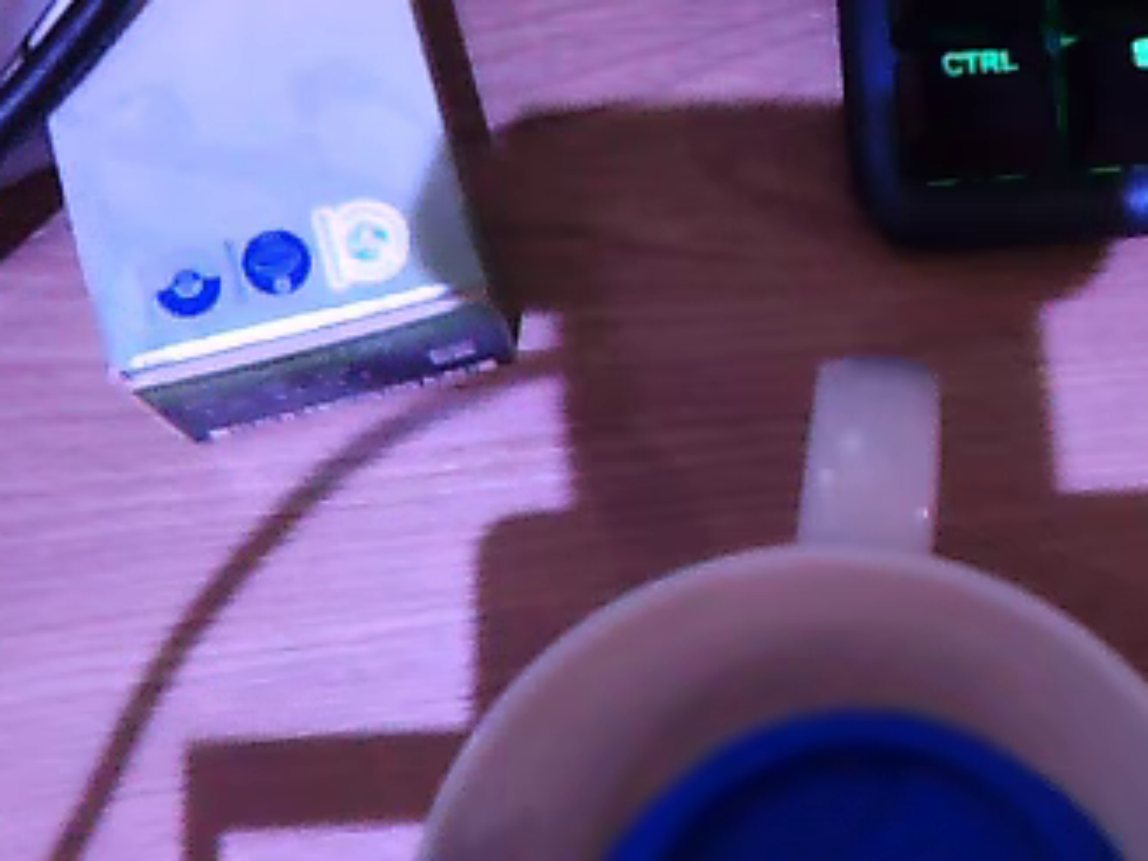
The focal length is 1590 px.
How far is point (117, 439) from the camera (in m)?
0.235
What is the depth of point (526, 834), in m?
0.159
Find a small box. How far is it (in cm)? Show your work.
Pixel: (281, 229)
Edge pixels: (55, 147), (434, 46)
Size in the image = √((434 - 55)² + (147 - 46)²) = 392 px
True size ≈ 5.1 cm
Depth = focal length × true size / size in the image = 1590 × 5.1 / 392 = 20.7 cm
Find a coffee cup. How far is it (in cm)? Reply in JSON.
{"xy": [505, 792], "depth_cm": 15.5}
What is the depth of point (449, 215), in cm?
21.0
